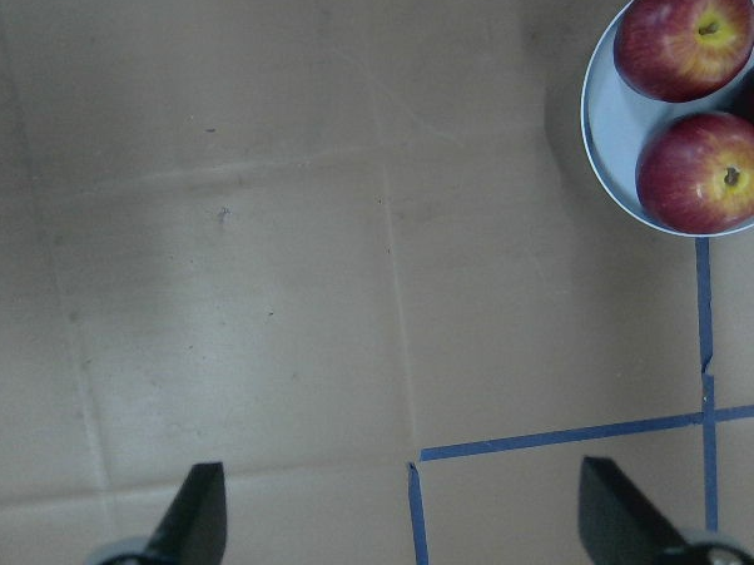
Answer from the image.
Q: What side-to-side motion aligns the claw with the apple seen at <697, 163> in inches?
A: 7.9 inches right
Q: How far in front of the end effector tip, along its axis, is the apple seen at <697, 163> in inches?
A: ~8.3 inches
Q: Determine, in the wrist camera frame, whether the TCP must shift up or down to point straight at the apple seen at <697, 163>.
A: up
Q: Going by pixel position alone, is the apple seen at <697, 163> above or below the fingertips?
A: above
